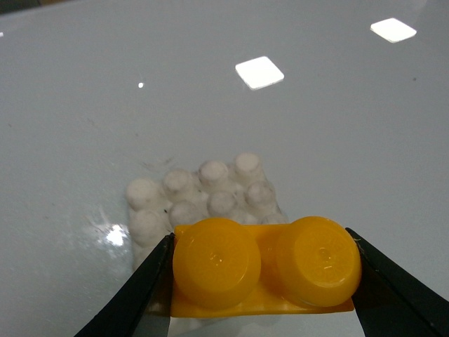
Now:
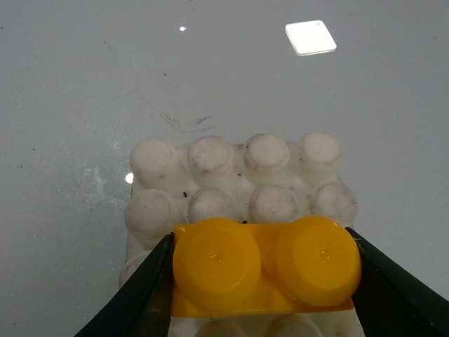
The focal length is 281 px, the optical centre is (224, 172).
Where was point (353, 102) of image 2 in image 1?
[271, 129]
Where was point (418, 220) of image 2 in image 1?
[323, 196]
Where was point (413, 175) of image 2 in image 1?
[317, 168]
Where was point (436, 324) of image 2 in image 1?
on the gripper
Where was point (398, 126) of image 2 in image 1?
[303, 138]
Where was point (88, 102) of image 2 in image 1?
[85, 164]
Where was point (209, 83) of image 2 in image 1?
[169, 135]
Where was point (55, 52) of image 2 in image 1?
[52, 133]
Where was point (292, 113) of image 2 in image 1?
[230, 144]
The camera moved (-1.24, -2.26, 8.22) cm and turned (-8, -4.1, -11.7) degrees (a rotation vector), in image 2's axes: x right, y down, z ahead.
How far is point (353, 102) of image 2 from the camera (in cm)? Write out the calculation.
In image 1: (271, 129)
Lens distortion: small
Without the rotation = (271, 129) rotated by (8, 4.1, 11.7) degrees = (306, 100)
Shift in x = 306 - 353 = -47 px
Pixels from centre = 306 - 224 = 82 px
Depth = (focal length * move right - pixels from centre * move ahead) / shift = (281 * (-1.24) - 82 * 8.22) / (-47) = (-348.44 - 674.04) / (-47) = -1022.48 / (-47) = 21.8 cm
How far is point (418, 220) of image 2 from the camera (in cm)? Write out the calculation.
In image 1: (323, 196)
Lens distortion: small
Without the rotation = (323, 196) rotated by (8, 4.1, 11.7) degrees = (342, 179)
Shift in x = 342 - 418 = -76 px
Pixels from centre = 342 - 224 = 118 px
Depth = (focal length * move right - pixels from centre * move ahead) / shift = (281 * (-1.24) - 118 * 8.22) / (-76) = (-348.44 - 969.96) / (-76) = -1318.4 / (-76) = 17.3 cm
